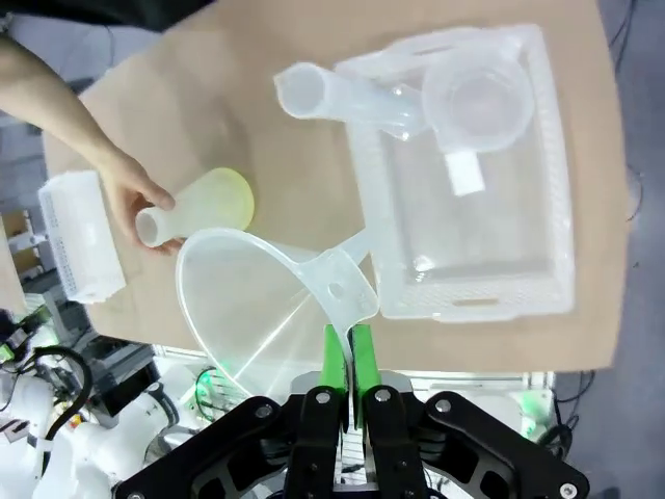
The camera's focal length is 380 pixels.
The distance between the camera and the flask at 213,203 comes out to 18.9 in.
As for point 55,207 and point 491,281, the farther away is point 55,207.
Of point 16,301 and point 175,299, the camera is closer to point 175,299.
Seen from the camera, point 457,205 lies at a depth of 16.9 in.
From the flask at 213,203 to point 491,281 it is 14.6 in.
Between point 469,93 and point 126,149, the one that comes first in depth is point 469,93.
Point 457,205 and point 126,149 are 23.8 in apart.
